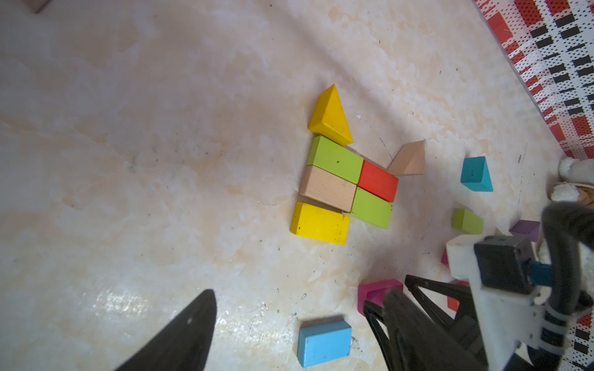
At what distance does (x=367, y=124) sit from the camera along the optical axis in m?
0.260

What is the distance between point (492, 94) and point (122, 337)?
611 mm

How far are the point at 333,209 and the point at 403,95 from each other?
7.26 inches

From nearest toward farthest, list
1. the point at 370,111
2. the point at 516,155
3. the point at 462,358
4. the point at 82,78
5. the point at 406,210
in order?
the point at 462,358 → the point at 82,78 → the point at 370,111 → the point at 406,210 → the point at 516,155

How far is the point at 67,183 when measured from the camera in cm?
14.2

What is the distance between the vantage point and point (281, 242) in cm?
20.8

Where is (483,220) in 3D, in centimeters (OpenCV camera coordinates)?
(30.4, 5.8, 34.7)

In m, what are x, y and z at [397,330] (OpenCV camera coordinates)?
(0.039, 0.055, 0.084)

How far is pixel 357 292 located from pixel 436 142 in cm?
23.9

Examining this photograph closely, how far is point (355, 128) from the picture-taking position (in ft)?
0.824

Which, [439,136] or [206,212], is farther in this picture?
[439,136]

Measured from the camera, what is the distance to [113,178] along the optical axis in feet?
0.500

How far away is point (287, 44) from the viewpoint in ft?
0.702

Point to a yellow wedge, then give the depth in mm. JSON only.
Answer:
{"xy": [331, 116], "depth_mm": 201}

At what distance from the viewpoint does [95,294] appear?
14.7 centimetres

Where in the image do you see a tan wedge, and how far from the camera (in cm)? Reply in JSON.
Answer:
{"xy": [410, 159], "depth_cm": 25.3}

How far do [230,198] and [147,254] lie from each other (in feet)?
0.240

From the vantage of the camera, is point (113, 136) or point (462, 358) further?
point (113, 136)

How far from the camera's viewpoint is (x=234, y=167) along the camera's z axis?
0.622 feet
